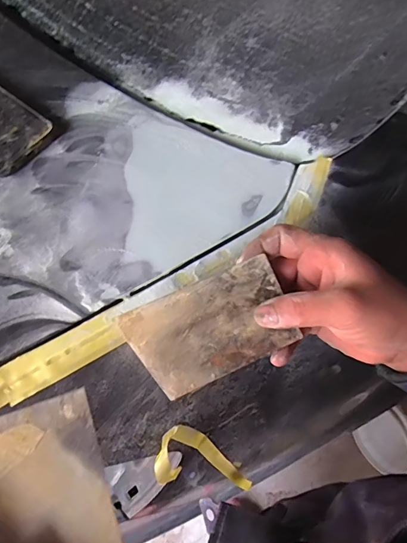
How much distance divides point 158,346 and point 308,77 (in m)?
0.315

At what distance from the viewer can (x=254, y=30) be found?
42.7 centimetres

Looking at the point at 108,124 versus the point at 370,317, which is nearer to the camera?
the point at 370,317

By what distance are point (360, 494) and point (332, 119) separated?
33.7 centimetres

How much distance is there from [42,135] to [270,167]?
0.226 m

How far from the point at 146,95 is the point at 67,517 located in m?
0.392

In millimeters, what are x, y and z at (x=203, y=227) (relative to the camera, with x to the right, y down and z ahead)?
(0, -40, 369)

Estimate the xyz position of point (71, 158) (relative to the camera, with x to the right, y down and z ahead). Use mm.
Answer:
(-130, -112, 388)

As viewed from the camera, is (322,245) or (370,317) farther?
(322,245)

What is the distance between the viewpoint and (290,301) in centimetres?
30.3

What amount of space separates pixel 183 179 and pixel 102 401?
21.4 cm

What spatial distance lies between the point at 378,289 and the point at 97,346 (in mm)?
224

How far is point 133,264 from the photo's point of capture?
35.4cm

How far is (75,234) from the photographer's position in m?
0.359

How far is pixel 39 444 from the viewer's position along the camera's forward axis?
0.905ft

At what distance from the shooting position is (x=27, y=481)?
265 millimetres

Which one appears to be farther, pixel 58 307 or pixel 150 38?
pixel 150 38

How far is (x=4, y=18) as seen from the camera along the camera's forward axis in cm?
47.3

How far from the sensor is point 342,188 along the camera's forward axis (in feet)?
1.299

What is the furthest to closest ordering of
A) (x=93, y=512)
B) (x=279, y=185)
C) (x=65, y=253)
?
(x=279, y=185), (x=65, y=253), (x=93, y=512)

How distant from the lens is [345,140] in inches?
16.09

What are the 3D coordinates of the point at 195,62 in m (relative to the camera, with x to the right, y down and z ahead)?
(-0.009, -0.227, 0.428)

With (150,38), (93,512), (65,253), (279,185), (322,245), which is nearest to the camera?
(93,512)
